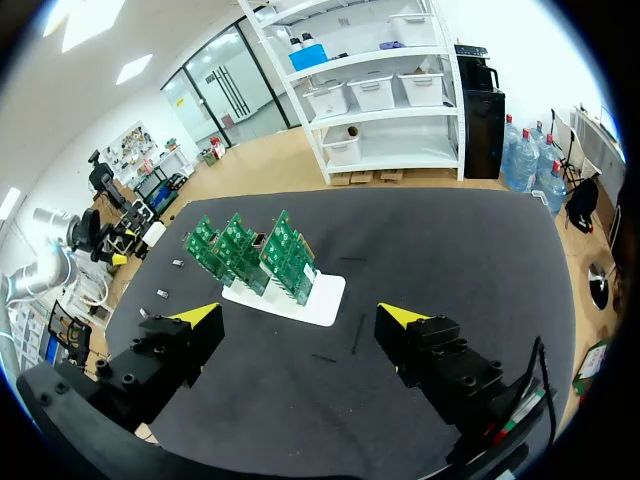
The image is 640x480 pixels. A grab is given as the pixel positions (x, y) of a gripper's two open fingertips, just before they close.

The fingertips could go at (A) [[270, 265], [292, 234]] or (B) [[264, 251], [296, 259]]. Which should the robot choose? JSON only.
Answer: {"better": "B", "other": "too_narrow"}

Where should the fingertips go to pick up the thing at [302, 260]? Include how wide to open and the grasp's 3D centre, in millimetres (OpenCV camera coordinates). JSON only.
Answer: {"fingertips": [[259, 282], [301, 220]], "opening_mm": 90, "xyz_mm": [-28, 18, 235]}

